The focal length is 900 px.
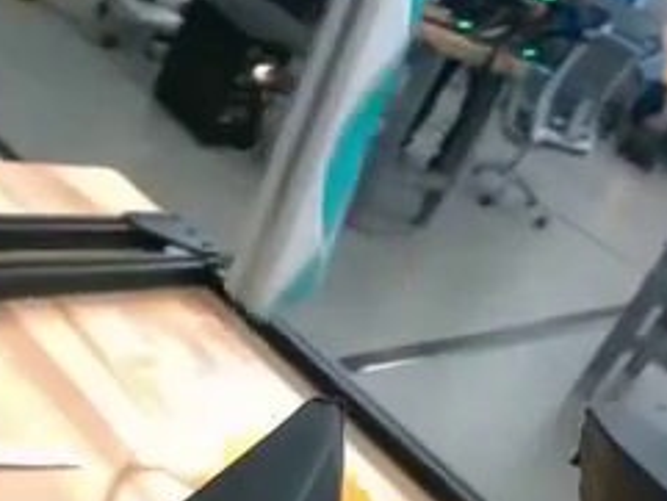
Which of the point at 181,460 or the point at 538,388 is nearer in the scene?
the point at 181,460

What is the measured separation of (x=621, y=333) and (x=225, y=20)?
1904 mm

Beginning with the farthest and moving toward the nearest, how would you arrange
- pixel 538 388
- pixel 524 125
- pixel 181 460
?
pixel 524 125
pixel 538 388
pixel 181 460

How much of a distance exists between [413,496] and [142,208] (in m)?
0.350

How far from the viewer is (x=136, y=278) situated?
0.687m

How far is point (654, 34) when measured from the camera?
4.586 meters

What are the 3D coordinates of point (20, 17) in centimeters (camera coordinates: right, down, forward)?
(-130.9, -97.7, 393.8)

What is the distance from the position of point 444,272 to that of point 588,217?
159.3cm

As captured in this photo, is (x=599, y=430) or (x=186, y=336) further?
(x=186, y=336)

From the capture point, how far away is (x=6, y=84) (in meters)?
3.227

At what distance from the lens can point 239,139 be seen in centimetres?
367.2

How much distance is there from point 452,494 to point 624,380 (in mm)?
2803

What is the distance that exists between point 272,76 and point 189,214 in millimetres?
881

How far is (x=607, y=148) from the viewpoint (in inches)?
187.83

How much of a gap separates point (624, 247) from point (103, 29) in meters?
2.786

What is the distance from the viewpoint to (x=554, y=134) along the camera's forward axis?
4746 mm

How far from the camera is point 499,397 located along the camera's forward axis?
2796 mm

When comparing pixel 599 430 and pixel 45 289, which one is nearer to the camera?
pixel 599 430

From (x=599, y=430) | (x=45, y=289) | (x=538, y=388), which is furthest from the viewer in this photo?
(x=538, y=388)

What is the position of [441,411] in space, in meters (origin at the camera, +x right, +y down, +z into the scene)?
(0.316, 0.464, 2.566)

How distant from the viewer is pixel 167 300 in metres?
0.699

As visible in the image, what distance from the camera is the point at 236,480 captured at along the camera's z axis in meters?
0.083

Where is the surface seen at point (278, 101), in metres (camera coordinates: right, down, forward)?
(-0.213, -0.597, 3.678)
